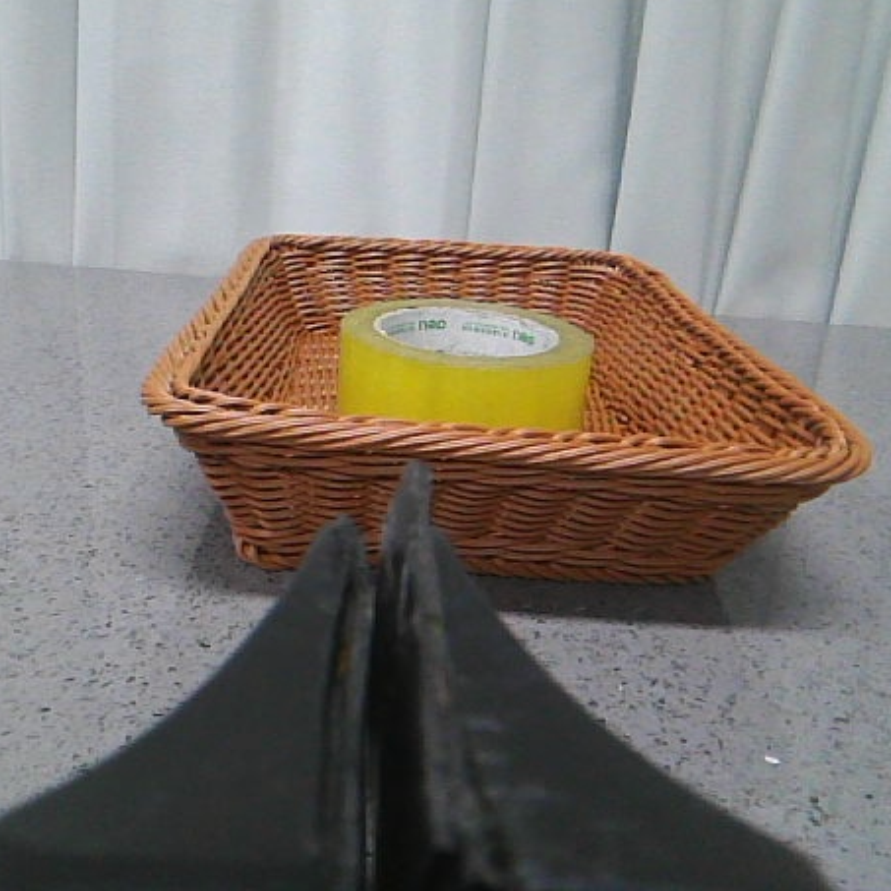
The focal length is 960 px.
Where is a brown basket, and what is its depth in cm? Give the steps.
Pixel: (569, 512)
Edges: (144, 395), (849, 424)
Size in the image = √((849 - 144)² + (424 - 395)²) = 706 px
True size ≈ 23.9 cm
Depth = focal length · true size / size in the image = 960 · 23.9 / 706 = 32.5 cm
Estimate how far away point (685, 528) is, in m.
0.325
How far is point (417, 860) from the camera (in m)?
0.070
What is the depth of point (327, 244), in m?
0.608
